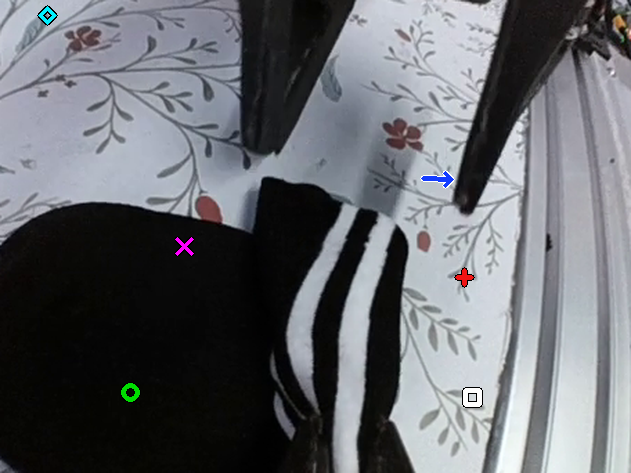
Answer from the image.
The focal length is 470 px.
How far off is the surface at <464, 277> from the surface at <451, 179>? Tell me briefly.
4.4 cm or so.
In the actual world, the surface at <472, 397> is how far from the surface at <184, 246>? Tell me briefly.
Looks like 9.1 cm.
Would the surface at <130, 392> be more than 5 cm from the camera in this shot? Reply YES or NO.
YES
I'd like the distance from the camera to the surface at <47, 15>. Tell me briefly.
Roughly 15.6 cm.
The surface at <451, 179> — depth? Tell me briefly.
Roughly 17.6 cm from the viewpoint.
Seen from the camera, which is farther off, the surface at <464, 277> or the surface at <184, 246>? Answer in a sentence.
I think the surface at <464, 277>.
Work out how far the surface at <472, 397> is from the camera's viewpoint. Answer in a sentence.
Its depth is about 12.7 cm.
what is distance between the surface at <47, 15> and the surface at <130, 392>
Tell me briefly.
Best guess: 15.2 cm.
